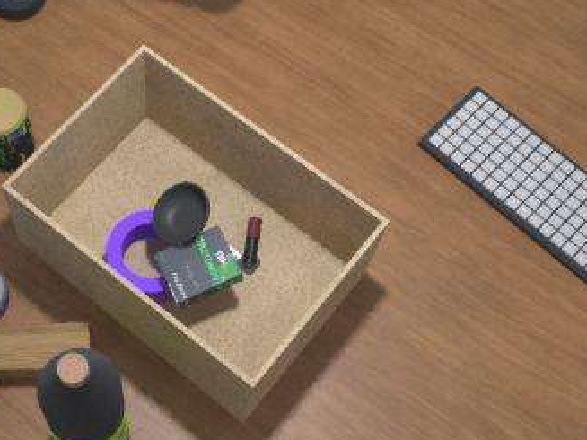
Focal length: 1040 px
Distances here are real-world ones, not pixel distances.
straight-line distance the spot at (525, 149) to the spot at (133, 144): 0.54 m.
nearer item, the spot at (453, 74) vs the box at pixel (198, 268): The box at pixel (198, 268).
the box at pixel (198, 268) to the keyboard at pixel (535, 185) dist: 0.49 m.
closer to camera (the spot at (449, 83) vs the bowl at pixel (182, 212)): The bowl at pixel (182, 212).
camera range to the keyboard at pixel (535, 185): 1.45 m.
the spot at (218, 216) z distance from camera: 1.39 m.
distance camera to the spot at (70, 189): 1.37 m.
